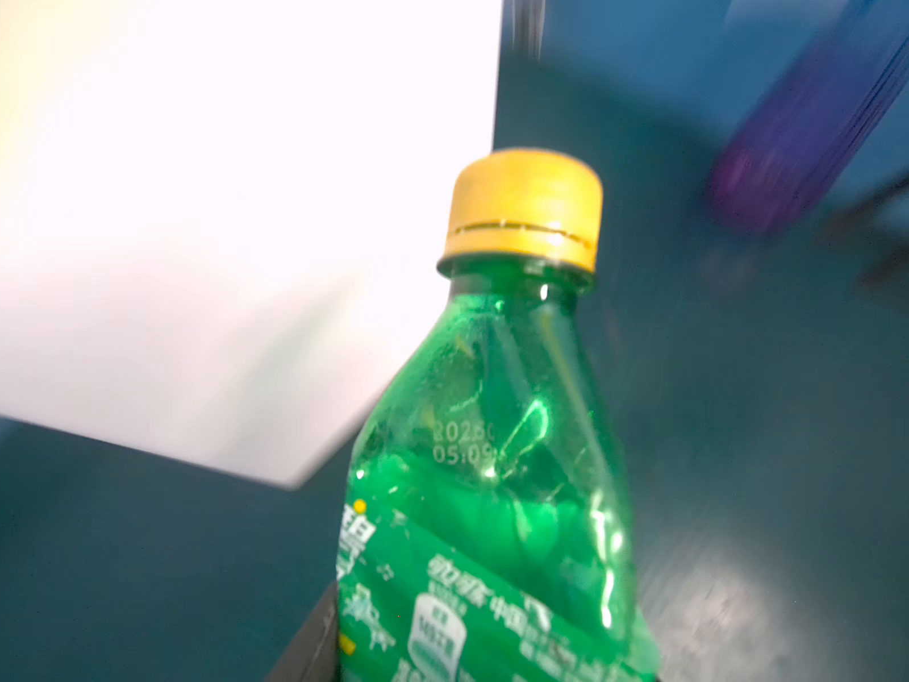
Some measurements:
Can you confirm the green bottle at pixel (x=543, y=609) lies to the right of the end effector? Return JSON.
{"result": true}

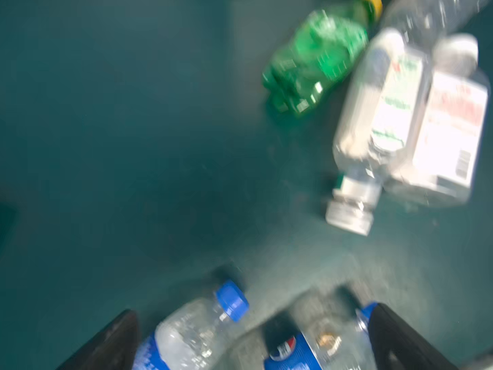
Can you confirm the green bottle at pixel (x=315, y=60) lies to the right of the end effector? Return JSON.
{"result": true}

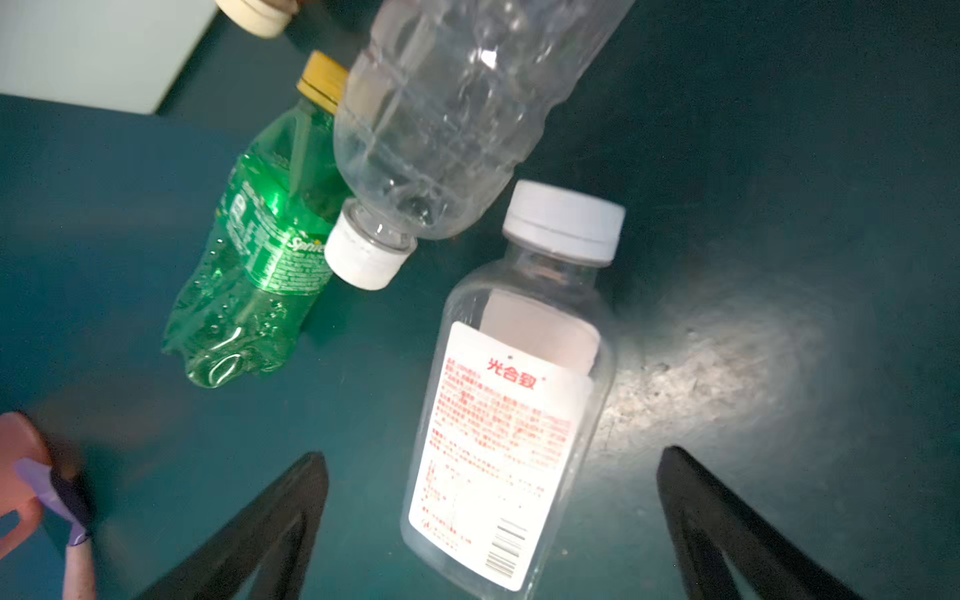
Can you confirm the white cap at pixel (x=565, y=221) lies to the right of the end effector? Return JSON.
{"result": true}

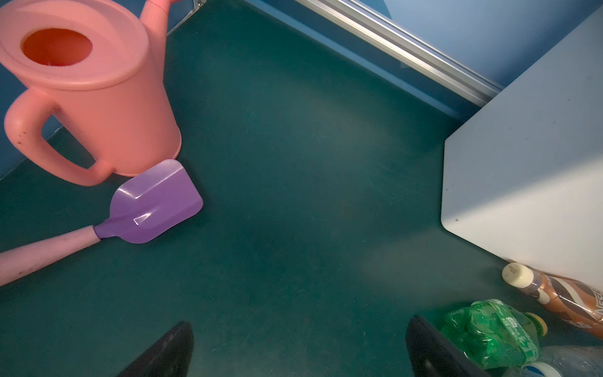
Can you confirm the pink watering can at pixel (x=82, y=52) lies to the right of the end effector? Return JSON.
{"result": false}

